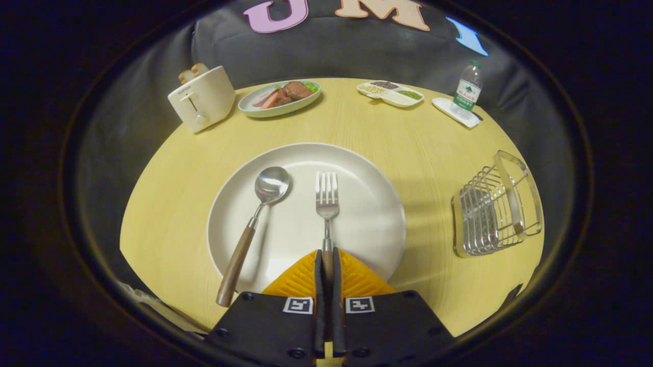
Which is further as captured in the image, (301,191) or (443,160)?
(443,160)

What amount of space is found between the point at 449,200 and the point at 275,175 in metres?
0.24

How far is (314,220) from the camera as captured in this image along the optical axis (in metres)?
0.18

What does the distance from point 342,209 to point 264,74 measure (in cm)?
76.3

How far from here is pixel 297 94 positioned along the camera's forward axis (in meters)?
0.32

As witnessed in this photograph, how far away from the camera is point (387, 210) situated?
17.1 centimetres

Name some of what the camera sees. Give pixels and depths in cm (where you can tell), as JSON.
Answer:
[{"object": "divided tray", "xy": [390, 93], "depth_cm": 34.2}, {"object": "fork", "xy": [326, 204], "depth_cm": 18.3}, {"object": "cream toaster", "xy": [201, 99]}, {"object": "round white plate", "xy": [372, 224], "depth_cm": 17.3}, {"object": "pale yellow wooden table", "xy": [423, 148], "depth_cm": 24.7}, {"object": "wire cutlery holder", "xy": [492, 209]}]

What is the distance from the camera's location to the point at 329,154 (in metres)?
0.21

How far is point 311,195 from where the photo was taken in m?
0.20

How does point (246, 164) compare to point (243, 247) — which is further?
point (246, 164)

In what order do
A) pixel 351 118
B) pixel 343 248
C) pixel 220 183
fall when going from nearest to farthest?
pixel 343 248, pixel 220 183, pixel 351 118

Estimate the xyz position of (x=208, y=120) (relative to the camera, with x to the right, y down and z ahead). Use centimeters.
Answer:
(-30.4, -20.1, 30.3)

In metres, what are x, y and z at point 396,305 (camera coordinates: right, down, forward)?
(0.031, 0.062, 0.056)

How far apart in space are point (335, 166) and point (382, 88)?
1.131 feet

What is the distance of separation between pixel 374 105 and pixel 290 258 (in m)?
0.38

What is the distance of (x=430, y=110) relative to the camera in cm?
32.4

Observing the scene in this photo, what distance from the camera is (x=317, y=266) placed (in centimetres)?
10.9

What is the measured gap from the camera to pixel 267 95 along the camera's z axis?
0.34 meters
